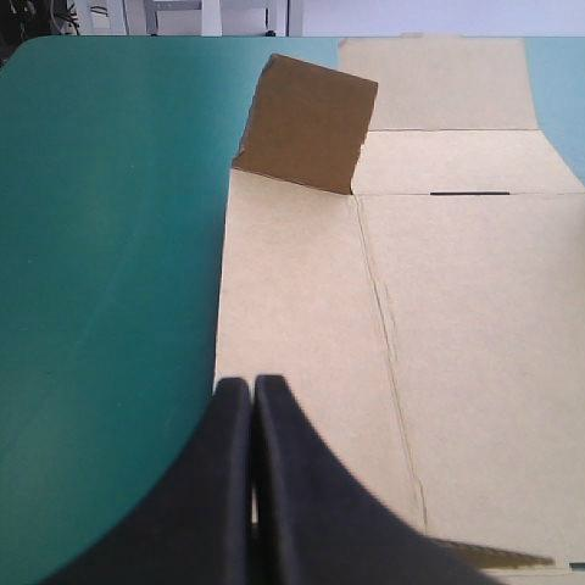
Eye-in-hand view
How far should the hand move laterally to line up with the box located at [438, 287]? 123 millimetres to the right
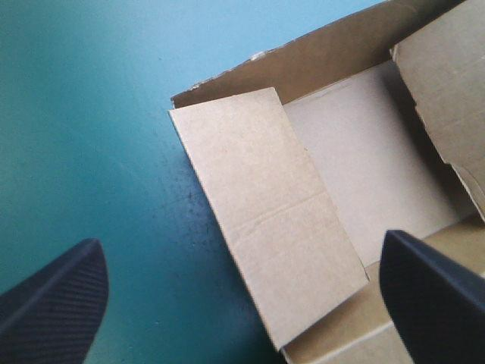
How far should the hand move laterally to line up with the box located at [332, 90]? 96 millimetres to the right
